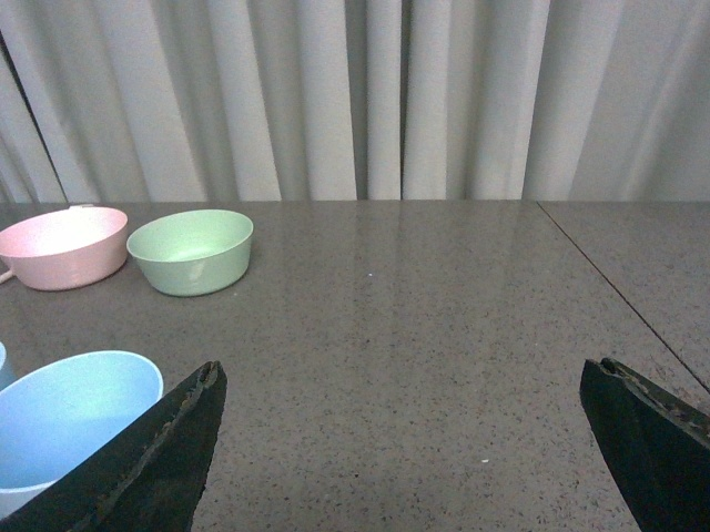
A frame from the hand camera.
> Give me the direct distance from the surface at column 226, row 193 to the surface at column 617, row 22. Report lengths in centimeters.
54.8 cm
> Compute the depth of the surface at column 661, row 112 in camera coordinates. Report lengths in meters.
0.596 m
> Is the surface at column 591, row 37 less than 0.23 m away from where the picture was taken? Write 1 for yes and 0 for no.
0
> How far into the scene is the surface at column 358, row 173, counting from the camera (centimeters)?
64.1 cm
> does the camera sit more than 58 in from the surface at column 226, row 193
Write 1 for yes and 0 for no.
0
